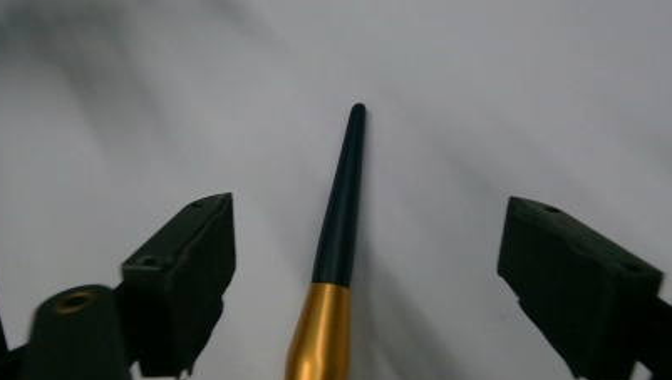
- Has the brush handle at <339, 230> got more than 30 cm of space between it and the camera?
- no
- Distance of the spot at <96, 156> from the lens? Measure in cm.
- 21 cm
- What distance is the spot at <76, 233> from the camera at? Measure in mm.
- 194 mm
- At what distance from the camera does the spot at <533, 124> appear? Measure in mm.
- 189 mm
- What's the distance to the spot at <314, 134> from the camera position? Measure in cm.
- 20 cm
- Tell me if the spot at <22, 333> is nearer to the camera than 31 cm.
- yes
